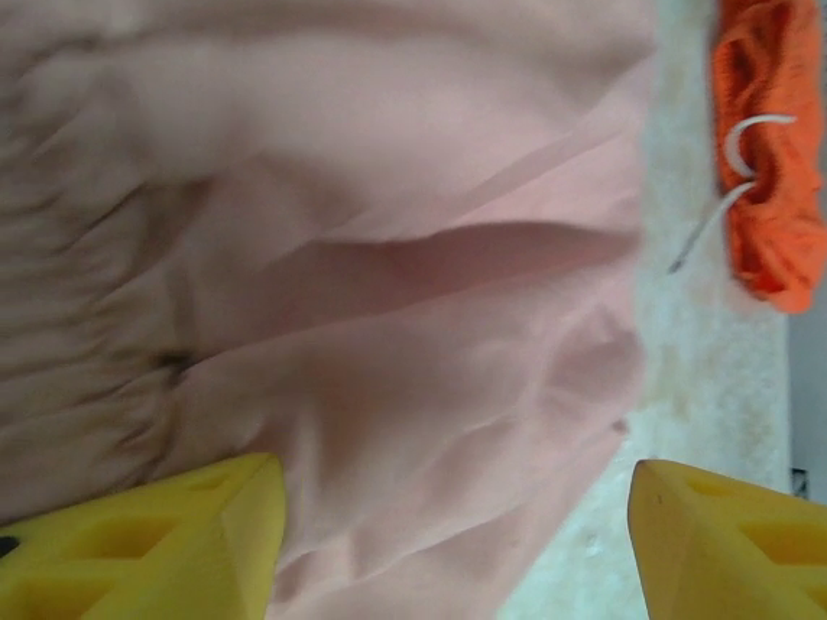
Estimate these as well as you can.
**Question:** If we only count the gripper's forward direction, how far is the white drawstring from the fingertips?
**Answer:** The gripper's remaining advance to be level with the white drawstring is 0.369 m.

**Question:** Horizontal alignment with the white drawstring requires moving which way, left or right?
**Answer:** To center on the white drawstring, the arm must translate right.

